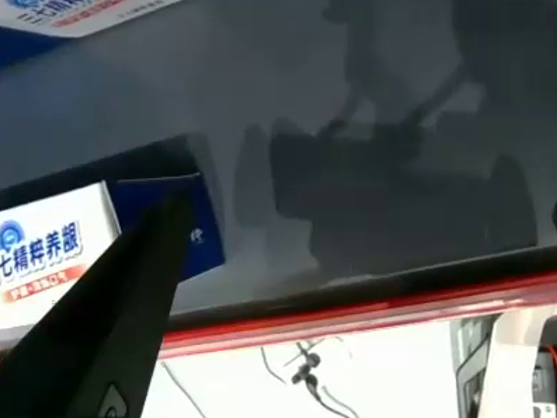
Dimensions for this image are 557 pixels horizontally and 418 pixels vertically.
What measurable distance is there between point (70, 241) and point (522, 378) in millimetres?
860

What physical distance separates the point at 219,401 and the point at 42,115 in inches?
46.52

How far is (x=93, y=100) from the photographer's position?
0.733ft

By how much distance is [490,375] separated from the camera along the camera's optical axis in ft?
2.625

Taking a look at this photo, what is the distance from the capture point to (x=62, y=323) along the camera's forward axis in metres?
0.089

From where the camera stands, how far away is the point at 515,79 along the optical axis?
0.506 ft

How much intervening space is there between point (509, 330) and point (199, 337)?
0.761 metres

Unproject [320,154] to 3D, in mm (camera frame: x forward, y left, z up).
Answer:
(183, -17, 21)

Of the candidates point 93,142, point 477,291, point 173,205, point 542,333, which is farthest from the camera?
point 542,333

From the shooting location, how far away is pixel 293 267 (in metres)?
0.189

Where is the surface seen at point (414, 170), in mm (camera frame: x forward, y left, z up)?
(169, -52, 14)

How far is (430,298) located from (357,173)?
0.185 feet

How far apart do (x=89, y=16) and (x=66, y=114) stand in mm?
49

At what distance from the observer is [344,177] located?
7.08 inches

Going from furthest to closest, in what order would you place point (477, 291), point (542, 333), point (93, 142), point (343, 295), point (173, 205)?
point (542, 333) → point (93, 142) → point (343, 295) → point (477, 291) → point (173, 205)

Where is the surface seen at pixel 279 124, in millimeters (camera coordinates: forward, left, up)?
(190, -1, 34)

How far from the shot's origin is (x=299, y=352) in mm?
1154

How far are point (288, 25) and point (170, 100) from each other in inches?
2.38

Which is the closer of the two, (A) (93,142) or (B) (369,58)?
(B) (369,58)

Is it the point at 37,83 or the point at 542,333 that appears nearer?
the point at 37,83

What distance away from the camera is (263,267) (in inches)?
7.66

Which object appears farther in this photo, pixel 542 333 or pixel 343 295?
pixel 542 333

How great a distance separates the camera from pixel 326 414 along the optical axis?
1150 millimetres
